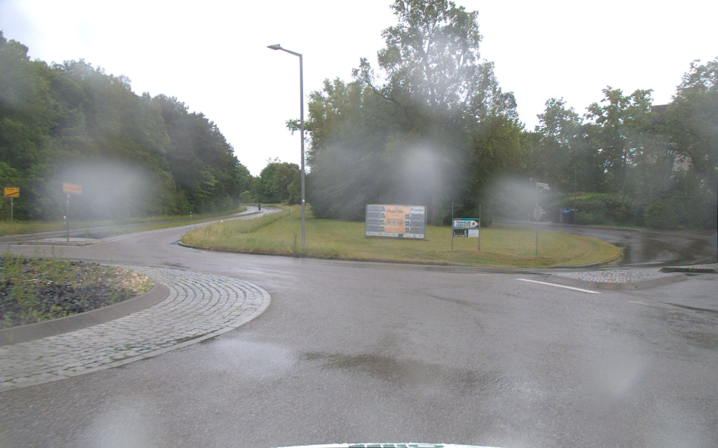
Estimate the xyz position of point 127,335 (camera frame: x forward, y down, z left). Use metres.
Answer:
(7.75, 1.41, 3.05)

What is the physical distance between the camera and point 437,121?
57.6 metres

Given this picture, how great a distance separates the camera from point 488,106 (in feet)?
183

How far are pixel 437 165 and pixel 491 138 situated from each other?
5.59 meters

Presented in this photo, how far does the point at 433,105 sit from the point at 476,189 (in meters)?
9.12

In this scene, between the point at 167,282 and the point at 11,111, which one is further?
the point at 11,111

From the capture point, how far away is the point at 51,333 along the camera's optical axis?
7.82 m

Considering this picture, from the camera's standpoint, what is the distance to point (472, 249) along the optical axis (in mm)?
27970

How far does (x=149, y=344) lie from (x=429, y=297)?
6.37m

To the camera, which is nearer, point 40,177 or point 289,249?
point 289,249

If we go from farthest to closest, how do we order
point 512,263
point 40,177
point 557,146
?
point 557,146 > point 40,177 > point 512,263

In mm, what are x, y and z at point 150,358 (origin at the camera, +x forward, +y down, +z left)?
(6365, 1391, 2255)

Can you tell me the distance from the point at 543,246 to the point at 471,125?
34742 mm

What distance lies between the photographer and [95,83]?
7788 centimetres

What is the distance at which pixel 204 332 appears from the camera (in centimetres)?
783

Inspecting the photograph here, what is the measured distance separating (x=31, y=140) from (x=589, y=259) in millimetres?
50688

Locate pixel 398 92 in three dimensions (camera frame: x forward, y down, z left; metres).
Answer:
(56.29, -11.42, -3.18)

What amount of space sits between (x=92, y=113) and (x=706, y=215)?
2697 inches

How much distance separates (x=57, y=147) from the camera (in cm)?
6556

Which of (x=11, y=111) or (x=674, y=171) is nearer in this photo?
(x=11, y=111)

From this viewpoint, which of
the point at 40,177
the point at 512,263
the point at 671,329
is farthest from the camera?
the point at 40,177

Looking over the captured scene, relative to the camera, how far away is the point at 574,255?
98.7 feet

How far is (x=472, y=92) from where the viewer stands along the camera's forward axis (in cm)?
5663
